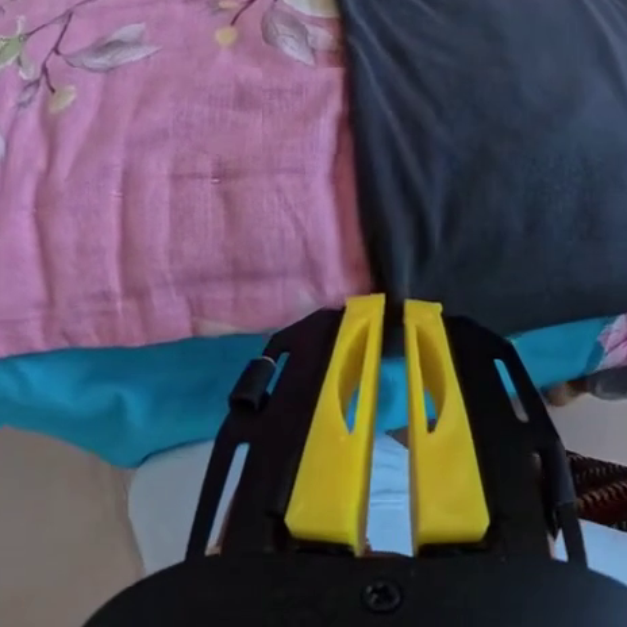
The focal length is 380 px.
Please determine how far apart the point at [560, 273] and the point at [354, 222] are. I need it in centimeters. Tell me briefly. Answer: Between the point at [560, 273] and the point at [354, 222], the distance is 11.7 cm.
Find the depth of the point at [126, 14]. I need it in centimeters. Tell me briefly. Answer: In camera coordinates, the point at [126, 14] has a depth of 17.0 cm.
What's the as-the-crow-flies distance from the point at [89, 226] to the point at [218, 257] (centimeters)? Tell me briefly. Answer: A string stretched from the point at [89, 226] to the point at [218, 257] would measure 6.5 cm.
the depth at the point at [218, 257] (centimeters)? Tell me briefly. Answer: The point at [218, 257] has a depth from the camera of 16.6 cm.
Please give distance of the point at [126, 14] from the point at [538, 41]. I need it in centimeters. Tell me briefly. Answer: The point at [538, 41] lies at a distance from the point at [126, 14] of about 25.6 cm.
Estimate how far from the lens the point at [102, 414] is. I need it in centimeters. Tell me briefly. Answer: From the lens, the point at [102, 414] is about 18.4 cm away.
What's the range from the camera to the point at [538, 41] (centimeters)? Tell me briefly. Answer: In this image, the depth of the point at [538, 41] is roughly 17.5 cm.
